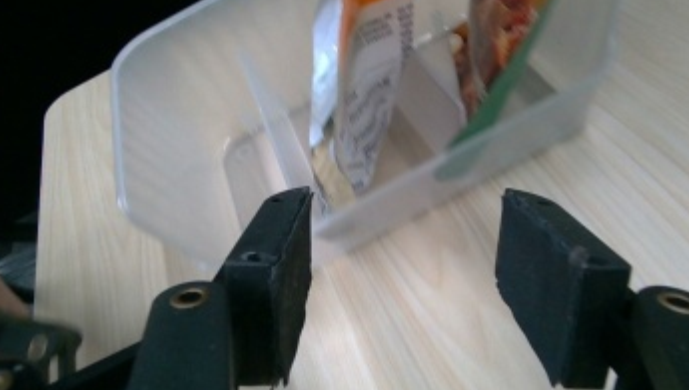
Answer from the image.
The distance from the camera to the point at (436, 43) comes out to 307 mm.
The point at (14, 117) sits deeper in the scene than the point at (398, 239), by 649 mm.
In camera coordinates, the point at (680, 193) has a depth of 202 mm.
